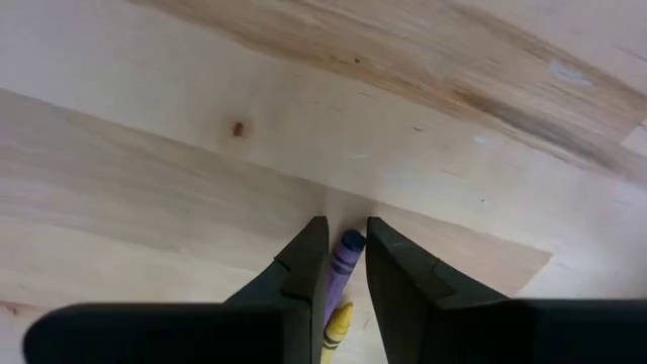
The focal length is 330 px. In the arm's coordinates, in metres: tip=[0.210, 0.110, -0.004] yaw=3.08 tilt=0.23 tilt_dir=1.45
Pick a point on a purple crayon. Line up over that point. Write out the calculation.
Purple crayon: pixel (342, 268)
Where the gripper would land: (354, 235)
Error right in the picture ≈ -0.003 m
Error up in the picture ≈ -0.012 m
Picture right, in the arm's axes = (cos(yaw), sin(yaw)) = (cos(3.08), sin(3.08)) = (-0.998, 0.062)
Picture up, in the arm's axes = (-sin(yaw), cos(yaw)) = (-0.062, -0.998)
Move = error right × picture right + error up × picture up = -0.003 × (-0.998, 0.062) + (-0.012) × (-0.062, -0.998) = (0.004, 0.012) m
Goal = tip + move = (0.210, 0.110) + (0.004, 0.012) = (0.214, 0.122) m
Distance to move = √(0.004² + 0.012²) = 0.013 m
Lined up before the move (within 0.02 m)? 0.013 < 0.02, so yes
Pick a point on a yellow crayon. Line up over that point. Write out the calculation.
Yellow crayon: pixel (337, 324)
Where the gripper would land: (354, 235)
Error right in the picture ≈ -0.004 m
Error up in the picture ≈ -0.043 m
Picture right, in the arm's axes = (cos(yaw), sin(yaw)) = (cos(3.08), sin(3.08)) = (-0.998, 0.062)
Picture up, in the arm's axes = (-sin(yaw), cos(yaw)) = (-0.062, -0.998)
Move = error right × picture right + error up × picture up = -0.004 × (-0.998, 0.062) + (-0.043) × (-0.062, -0.998) = (0.007, 0.043) m
Goal = tip + move = (0.210, 0.110) + (0.007, 0.043) = (0.217, 0.153) m
Distance to move = √(0.007² + 0.043²) = 0.044 m
Lined up before the move (within 0.02 m)? 0.044 ≥ 0.02, so no
